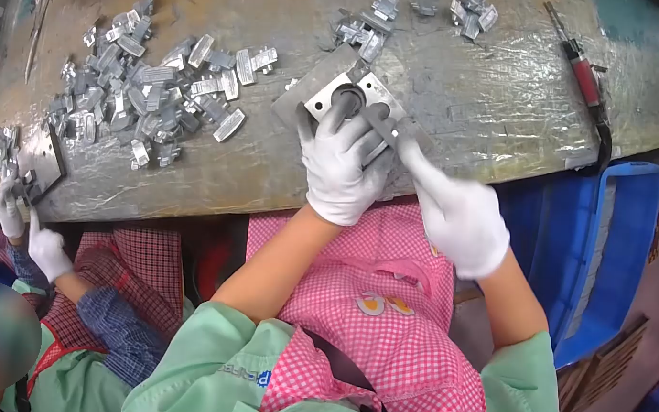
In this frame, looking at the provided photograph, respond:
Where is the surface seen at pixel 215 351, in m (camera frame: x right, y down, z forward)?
(-0.106, 0.142, 0.241)

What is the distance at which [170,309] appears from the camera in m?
0.563

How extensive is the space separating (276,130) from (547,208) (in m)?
0.650

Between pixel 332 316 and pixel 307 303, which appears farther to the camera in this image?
pixel 307 303

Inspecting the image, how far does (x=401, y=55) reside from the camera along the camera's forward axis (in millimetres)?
329

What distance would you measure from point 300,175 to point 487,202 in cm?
22.4

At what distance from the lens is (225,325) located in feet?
0.917

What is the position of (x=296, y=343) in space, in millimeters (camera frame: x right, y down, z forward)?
(-27, 119, 232)

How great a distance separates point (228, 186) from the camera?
0.372 meters

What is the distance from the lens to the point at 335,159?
0.285 metres

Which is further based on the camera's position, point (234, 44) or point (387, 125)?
point (234, 44)

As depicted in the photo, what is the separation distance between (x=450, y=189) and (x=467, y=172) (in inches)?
5.62

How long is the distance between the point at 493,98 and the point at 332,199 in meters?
0.265

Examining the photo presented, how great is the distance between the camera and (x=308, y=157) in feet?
1.046

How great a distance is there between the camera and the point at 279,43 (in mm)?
329

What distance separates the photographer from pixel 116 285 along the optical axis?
1.673ft

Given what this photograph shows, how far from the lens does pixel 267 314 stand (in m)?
0.347

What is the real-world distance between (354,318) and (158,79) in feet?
1.195

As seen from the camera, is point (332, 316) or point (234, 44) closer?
point (332, 316)

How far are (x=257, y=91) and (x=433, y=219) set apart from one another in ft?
0.842

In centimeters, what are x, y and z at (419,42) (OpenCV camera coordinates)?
(11.9, -20.8, 32.5)
